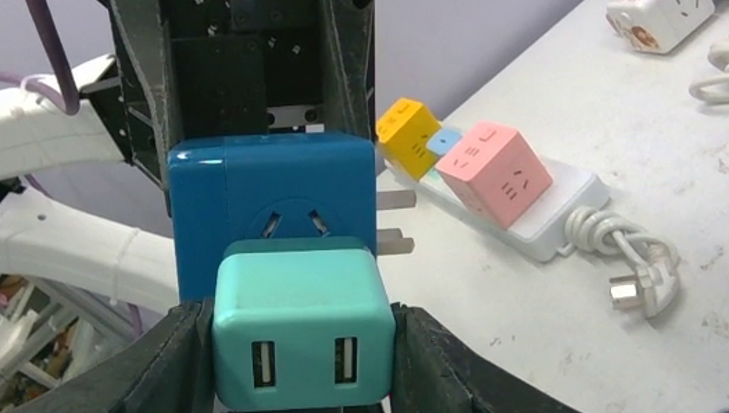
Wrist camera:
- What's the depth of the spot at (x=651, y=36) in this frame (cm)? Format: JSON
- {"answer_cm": 57.8}
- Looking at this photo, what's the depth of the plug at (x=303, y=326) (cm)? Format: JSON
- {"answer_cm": 12.5}
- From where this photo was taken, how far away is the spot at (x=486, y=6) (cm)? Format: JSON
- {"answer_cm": 76.6}
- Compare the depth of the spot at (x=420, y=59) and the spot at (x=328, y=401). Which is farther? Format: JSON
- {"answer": "spot at (x=420, y=59)"}
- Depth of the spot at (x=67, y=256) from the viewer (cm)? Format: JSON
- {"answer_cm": 47.7}
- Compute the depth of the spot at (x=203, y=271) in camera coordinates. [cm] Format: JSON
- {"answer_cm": 16.9}
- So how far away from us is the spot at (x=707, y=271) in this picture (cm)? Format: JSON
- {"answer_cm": 40.6}
